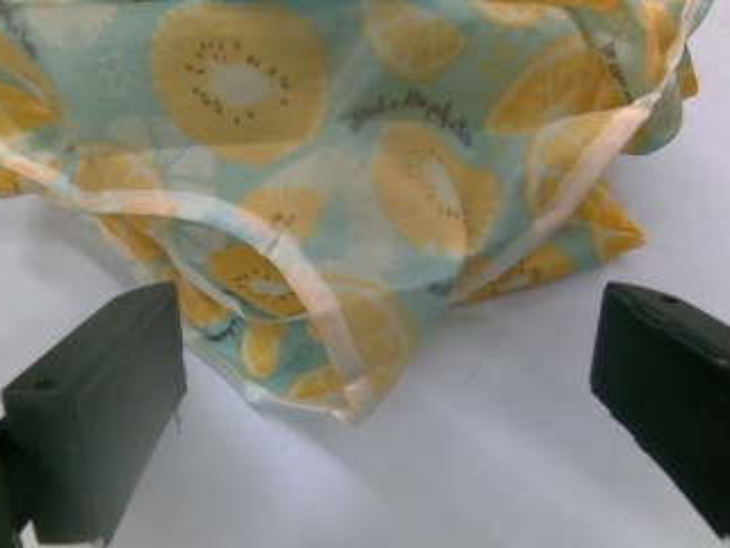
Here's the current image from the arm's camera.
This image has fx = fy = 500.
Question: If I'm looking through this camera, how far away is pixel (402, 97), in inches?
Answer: 5.6 in

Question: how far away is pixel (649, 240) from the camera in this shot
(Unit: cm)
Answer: 22.4 cm

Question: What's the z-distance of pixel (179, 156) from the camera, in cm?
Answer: 15.0 cm

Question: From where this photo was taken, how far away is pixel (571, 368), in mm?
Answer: 207 mm

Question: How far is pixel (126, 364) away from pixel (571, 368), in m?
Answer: 0.184 m

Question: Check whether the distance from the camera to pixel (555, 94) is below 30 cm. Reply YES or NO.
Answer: YES

